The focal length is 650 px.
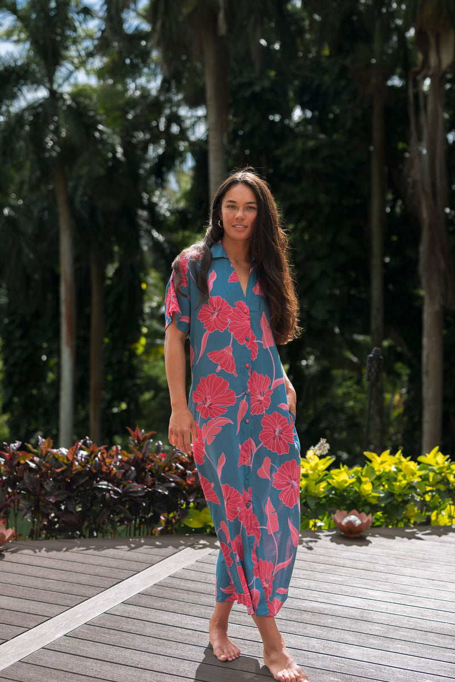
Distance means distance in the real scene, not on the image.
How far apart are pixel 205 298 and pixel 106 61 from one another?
1056cm

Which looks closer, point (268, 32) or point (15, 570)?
point (15, 570)

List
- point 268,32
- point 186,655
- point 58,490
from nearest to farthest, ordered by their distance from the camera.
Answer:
1. point 186,655
2. point 58,490
3. point 268,32

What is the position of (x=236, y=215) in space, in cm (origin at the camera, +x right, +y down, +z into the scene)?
(3, -40, 208)

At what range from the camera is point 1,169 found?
443 inches

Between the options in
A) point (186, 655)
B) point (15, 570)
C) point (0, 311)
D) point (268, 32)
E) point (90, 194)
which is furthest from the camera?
point (0, 311)

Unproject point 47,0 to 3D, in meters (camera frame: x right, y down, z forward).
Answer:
(-2.89, -5.47, 10.40)

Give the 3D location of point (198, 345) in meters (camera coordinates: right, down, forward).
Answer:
(-0.09, 0.01, 2.08)

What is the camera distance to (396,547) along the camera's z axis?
328 cm

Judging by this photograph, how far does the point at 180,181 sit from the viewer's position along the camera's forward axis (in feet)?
58.1

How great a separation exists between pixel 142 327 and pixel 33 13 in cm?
655

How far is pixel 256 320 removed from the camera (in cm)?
209

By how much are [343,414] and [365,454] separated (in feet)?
30.3

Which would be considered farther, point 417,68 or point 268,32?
point 268,32

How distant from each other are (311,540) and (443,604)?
943 millimetres

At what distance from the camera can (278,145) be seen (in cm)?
1047

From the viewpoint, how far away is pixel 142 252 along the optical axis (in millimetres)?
12750

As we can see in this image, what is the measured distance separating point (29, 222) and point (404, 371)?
8423mm

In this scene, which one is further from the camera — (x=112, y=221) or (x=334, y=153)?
(x=112, y=221)

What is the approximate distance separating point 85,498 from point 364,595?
166cm

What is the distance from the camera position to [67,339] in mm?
11586

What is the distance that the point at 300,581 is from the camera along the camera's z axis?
275 cm

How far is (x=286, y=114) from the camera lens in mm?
10445
